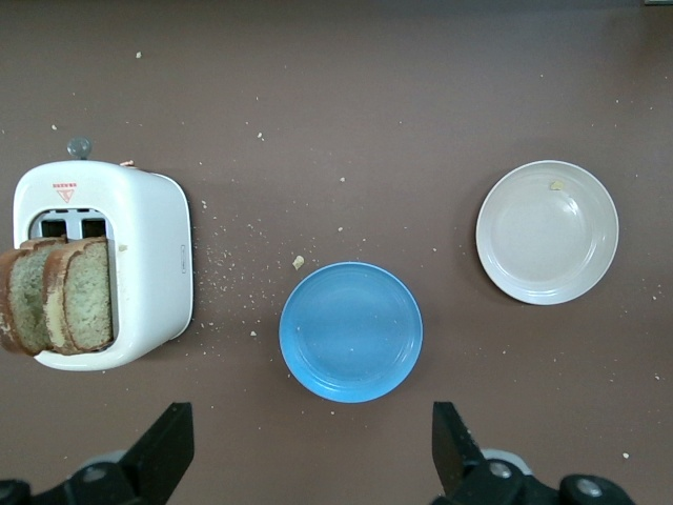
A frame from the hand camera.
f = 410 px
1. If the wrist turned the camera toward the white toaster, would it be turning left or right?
left
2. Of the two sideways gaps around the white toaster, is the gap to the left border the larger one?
no
